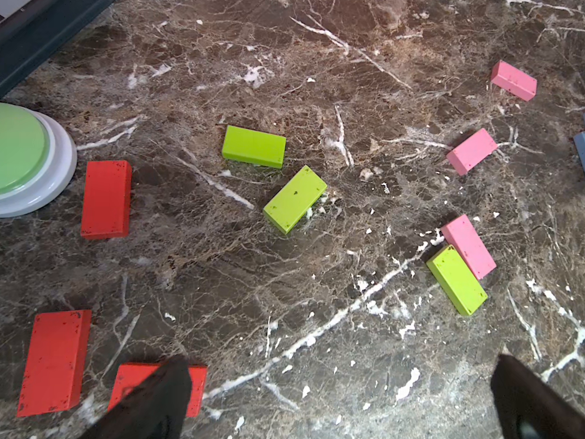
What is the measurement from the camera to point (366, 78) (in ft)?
1.195

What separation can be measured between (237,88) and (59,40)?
0.168 metres

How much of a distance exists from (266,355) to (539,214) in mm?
347

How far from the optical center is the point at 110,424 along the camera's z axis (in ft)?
0.255

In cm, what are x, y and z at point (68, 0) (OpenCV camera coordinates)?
(-21.0, -19.7, 31.9)

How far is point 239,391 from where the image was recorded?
0.897 feet

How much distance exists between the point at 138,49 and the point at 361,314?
1.109 feet

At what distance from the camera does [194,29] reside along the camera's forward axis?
355mm

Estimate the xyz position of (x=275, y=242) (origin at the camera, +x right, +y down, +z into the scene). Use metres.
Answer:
(-0.014, 0.019, 0.305)

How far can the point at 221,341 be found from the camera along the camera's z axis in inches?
11.08

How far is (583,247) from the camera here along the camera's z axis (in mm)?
338

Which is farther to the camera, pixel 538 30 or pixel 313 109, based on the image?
pixel 538 30

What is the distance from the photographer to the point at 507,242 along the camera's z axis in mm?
330

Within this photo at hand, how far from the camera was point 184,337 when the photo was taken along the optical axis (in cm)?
28.0

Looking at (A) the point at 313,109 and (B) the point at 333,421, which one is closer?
(B) the point at 333,421

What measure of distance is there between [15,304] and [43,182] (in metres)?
0.088

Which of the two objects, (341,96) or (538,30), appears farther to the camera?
(538,30)
